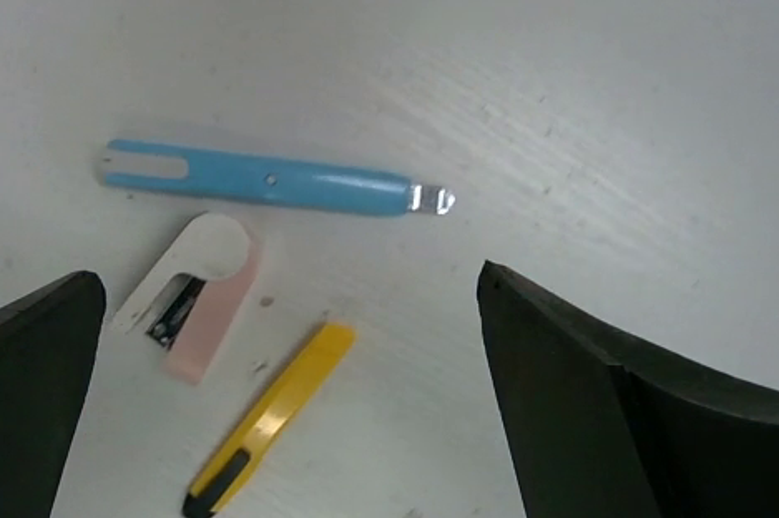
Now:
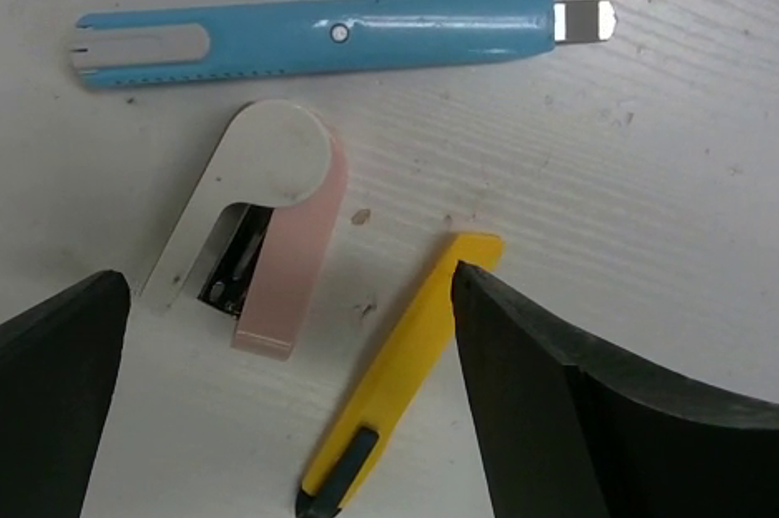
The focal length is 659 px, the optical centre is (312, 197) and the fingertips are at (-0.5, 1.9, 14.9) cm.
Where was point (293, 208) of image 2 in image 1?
[218, 283]
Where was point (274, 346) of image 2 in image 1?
[190, 376]
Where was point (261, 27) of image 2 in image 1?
[222, 166]
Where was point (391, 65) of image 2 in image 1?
[301, 204]
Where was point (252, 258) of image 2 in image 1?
[185, 312]
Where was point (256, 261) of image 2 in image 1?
[188, 315]
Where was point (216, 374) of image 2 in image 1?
[147, 392]
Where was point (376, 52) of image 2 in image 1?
[293, 194]
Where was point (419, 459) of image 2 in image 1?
[277, 486]
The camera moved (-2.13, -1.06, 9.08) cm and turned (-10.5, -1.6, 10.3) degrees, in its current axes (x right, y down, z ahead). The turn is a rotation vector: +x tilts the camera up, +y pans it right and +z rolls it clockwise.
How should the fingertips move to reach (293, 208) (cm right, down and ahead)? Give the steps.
Match in image 1: (218, 283)
Lens distortion: small
Without the rotation = (218, 283) rotated by (10.5, 1.6, -10.3) degrees = (243, 176)
Parallax in x = 243 − 293 = -50 px
Pixels from centre = 243 − 312 = -69 px
Depth = (focal length × move right − pixels from centre × move ahead) / parallax = (659 × (-2.13) − (-69) × 9.08) / (-50) = (-1403.67 − (-626.52)) / (-50) = -777.15 / (-50) = 15.5 cm
Right of the camera = (x − centre x) × depth / focal length = (293 − 312) × 15.5 / 659 = -0.4 cm
Down from the camera = (y − centre y) × depth / focal length = (208 − 197) × 15.5 / 659 = 0.3 cm
From the fingertips = (right, down, depth) − fingertips = (-0.4, 0.3, 15.5) − (-0.5, 1.9, 14.9) = (0.1, -1.6, 0.6) cm
Would the fingertips close on that exact spot? no
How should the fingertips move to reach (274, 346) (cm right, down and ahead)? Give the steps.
Match in image 1: (190, 376)
Lens distortion: small
Without the rotation = (190, 376) rotated by (10.5, 1.6, -10.3) degrees = (235, 268)
Parallax in y = 268 − 346 = -78 px
Pixels from centre = 268 − 197 = 71 px
Depth = (focal length × move down − pixels from centre × move ahead) / parallax = (659 × (-1.06) − 71 × 9.08) / (-78) = (-698.54 − 644.68) / (-78) = -1343.22 / (-78) = 17.2 cm
Right of the camera = (x − centre x) × depth / focal length = (274 − 312) × 17.2 / 659 = -1.0 cm
Down from the camera = (y − centre y) × depth / focal length = (346 − 197) × 17.2 / 659 = 3.9 cm
From the fingertips = (right, down, depth) − fingertips = (-1.0, 3.9, 17.2) − (-0.5, 1.9, 14.9) = (-0.5, 2.0, 2.3) cm
Would the fingertips close on that exact spot? no
